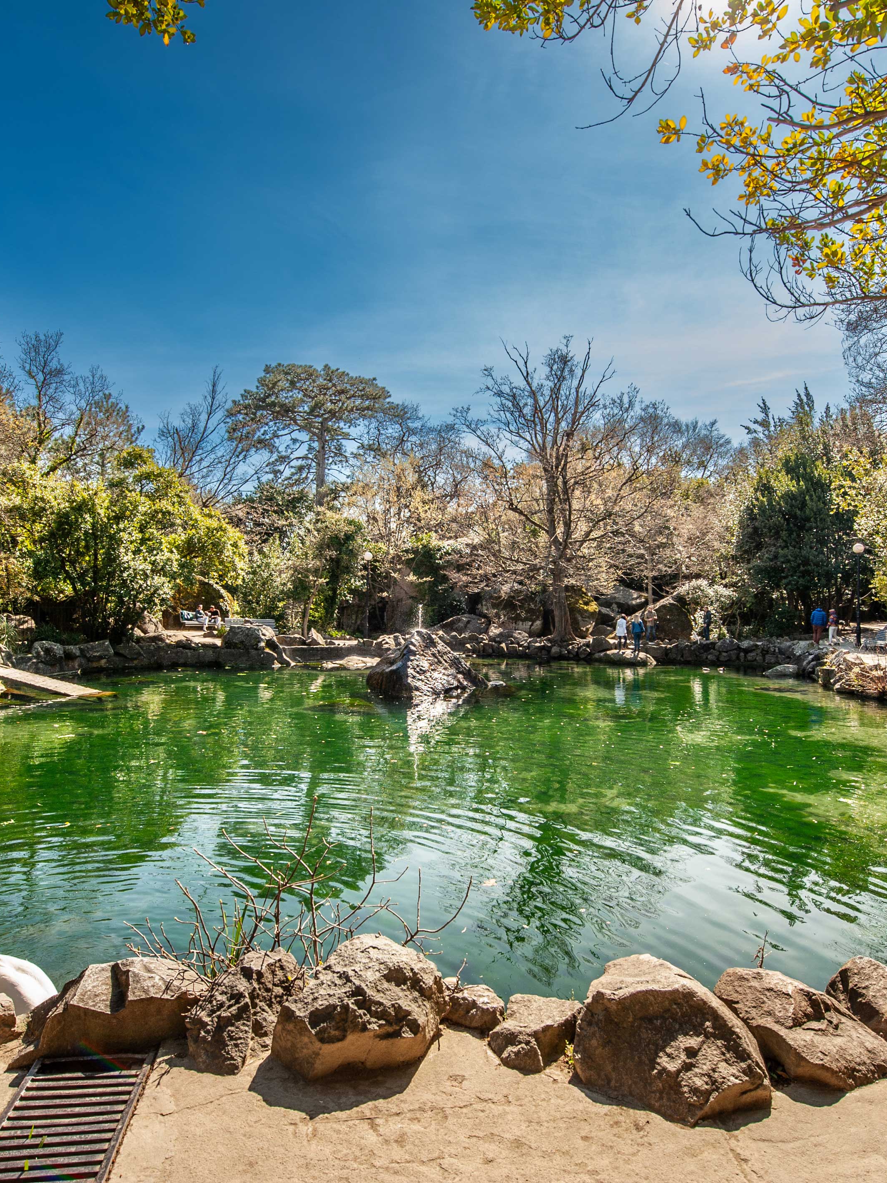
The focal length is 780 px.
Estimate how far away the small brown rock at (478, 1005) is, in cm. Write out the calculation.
Endpoints: (445, 1010), (505, 1010)
Actual span ≈ 22.0 cm
Span in pixels = 505 − 445 = 60 px
Distance from the camera = focal length × actual span / span in pixels = 780 × 22.0 / 60 = 286.0 cm
